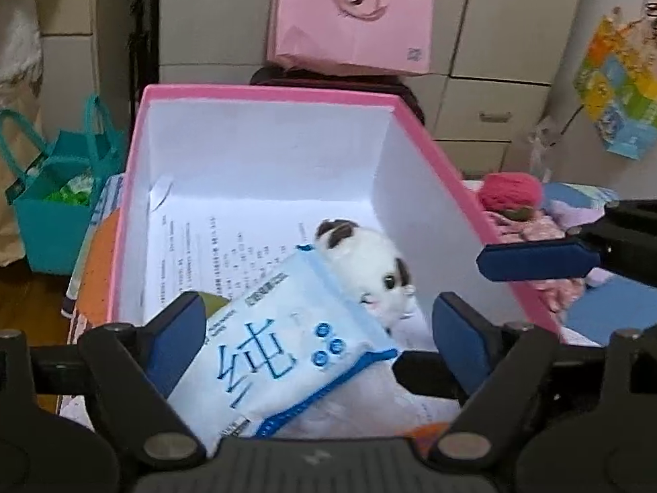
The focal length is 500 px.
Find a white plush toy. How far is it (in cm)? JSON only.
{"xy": [366, 262], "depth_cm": 29.5}
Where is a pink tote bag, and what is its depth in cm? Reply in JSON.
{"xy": [351, 10], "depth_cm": 94.0}
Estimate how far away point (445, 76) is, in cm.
120.8
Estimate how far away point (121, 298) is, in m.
0.213
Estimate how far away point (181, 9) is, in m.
0.988
